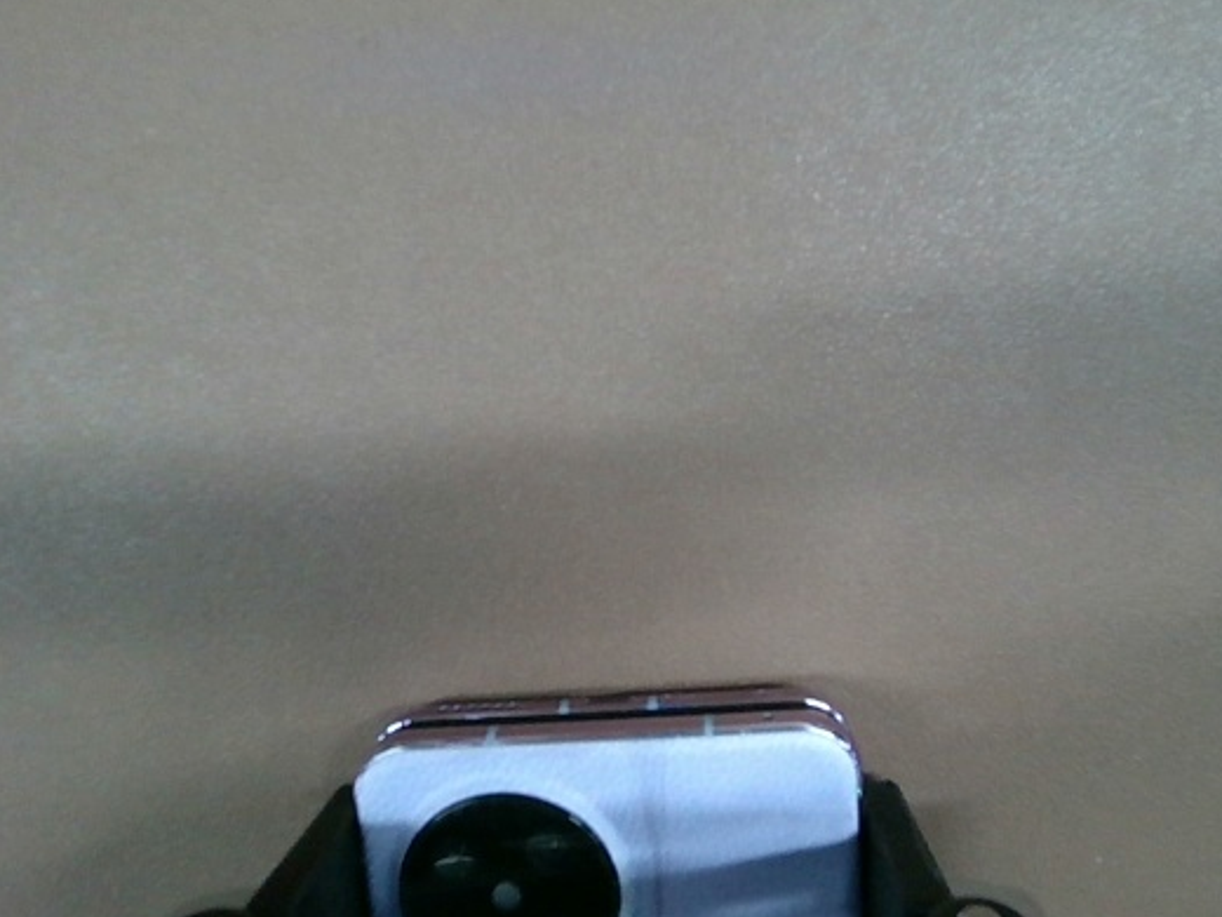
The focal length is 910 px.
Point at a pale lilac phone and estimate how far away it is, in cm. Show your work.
Pixel: (616, 873)
Opposite edges: (368, 865), (857, 859)
Size in pixels = √((857 - 368)² + (865 - 859)²) = 489 px
Real size ≈ 7.2 cm
Depth = focal length × real size / size in pixels = 910 × 7.2 / 489 = 13.4 cm
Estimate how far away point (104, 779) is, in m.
0.147
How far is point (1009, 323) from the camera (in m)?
0.136
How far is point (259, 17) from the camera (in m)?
0.130
